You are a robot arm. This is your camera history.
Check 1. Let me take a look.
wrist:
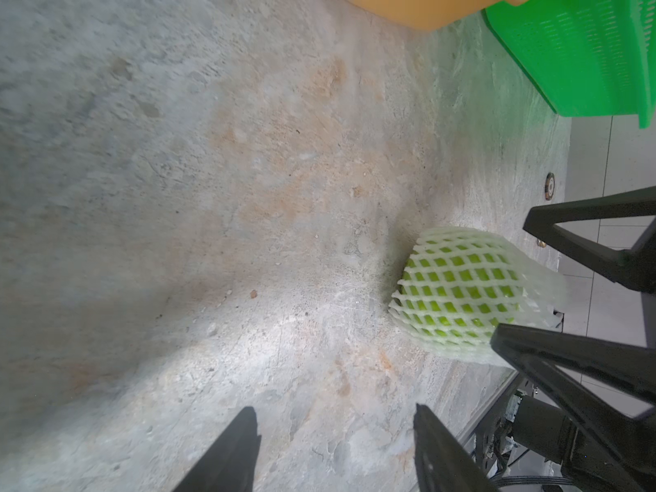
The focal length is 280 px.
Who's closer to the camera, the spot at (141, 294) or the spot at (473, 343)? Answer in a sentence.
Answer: The spot at (141, 294) is closer.
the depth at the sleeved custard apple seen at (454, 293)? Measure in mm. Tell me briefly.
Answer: Around 168 mm.
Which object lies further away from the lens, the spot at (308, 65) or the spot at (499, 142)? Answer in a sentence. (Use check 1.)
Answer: The spot at (499, 142), it's more distant.
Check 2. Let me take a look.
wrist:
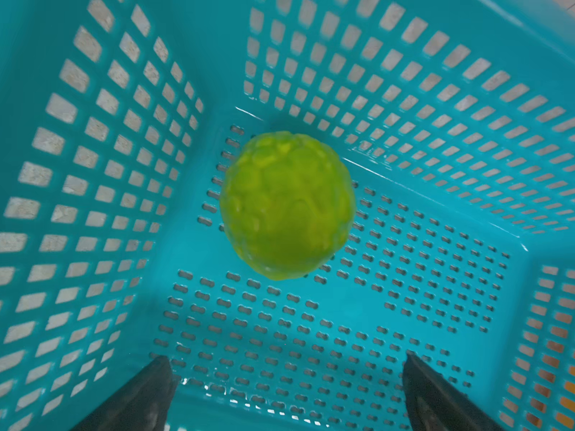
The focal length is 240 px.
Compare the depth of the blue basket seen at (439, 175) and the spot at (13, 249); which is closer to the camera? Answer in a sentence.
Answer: That's the spot at (13, 249).
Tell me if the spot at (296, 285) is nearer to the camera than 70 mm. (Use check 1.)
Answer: no
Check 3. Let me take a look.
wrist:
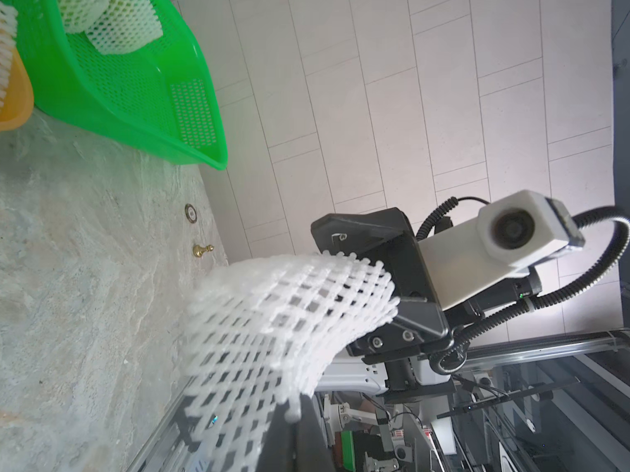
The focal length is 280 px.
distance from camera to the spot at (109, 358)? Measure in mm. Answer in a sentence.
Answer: It's about 308 mm away.
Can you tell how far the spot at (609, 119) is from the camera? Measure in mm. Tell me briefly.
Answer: About 643 mm from the camera.
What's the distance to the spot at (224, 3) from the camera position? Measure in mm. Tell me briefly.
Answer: 635 mm or so.
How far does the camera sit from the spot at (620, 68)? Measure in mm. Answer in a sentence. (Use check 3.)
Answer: It's 629 mm away.
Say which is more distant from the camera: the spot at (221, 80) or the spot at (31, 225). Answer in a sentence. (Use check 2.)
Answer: I'd go with the spot at (221, 80).
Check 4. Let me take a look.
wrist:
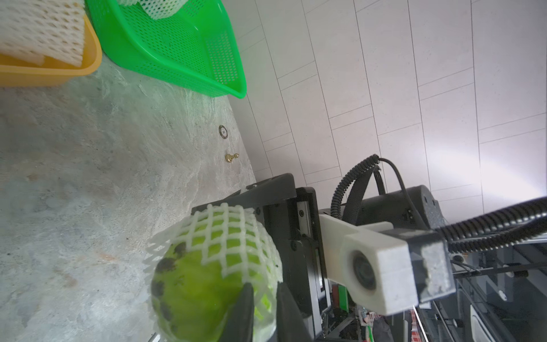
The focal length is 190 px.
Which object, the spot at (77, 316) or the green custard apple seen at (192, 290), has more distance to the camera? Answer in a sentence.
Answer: It's the spot at (77, 316).
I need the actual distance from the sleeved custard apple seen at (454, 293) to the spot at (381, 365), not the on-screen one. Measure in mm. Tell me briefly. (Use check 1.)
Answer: Close to 75 mm.
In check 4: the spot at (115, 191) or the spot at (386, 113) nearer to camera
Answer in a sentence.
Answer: The closer one is the spot at (115, 191).
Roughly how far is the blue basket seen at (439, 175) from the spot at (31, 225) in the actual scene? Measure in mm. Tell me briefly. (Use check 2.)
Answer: Estimated: 210 mm.
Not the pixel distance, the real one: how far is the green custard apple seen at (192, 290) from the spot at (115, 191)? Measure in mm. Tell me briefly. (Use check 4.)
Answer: 276 mm
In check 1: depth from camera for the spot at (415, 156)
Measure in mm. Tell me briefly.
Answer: About 205 mm from the camera.
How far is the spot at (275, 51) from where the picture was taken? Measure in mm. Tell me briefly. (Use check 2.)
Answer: Somewhere near 124 mm.
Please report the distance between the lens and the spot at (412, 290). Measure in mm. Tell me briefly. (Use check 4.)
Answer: 96 mm from the camera.
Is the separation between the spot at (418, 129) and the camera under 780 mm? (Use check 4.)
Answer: yes
